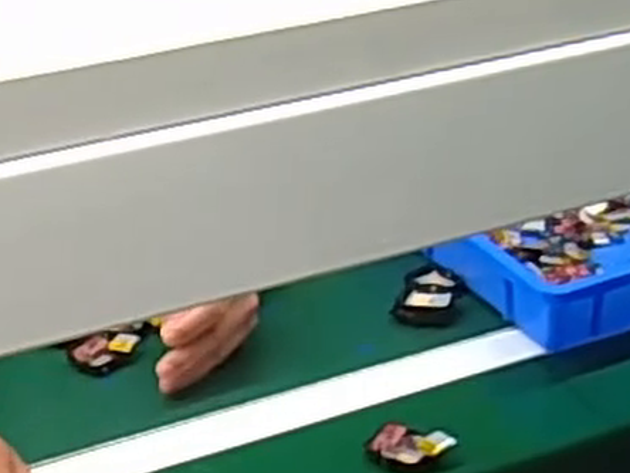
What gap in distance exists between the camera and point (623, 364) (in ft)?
2.75

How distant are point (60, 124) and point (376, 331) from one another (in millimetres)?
683

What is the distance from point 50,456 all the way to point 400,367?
267mm

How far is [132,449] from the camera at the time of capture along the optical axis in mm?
759

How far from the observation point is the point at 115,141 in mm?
219

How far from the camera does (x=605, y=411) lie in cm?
78.4

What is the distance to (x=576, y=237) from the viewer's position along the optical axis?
1.00 metres

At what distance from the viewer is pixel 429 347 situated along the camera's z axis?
86.3 cm

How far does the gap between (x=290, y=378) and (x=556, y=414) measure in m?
0.20

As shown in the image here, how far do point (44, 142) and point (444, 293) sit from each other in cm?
72.4

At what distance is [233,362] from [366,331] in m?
0.11

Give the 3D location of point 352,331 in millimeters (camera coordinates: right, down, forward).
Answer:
(30, 76, 887)

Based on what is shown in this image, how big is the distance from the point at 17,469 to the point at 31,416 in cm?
10.7

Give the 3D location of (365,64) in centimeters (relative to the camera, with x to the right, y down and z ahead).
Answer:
(1.0, -3.6, 23.6)

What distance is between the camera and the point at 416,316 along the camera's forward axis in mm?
901

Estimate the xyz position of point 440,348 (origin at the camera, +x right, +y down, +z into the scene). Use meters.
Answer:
(0.096, 0.087, 0.861)

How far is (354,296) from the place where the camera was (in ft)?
3.08

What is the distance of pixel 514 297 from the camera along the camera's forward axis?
0.87 meters
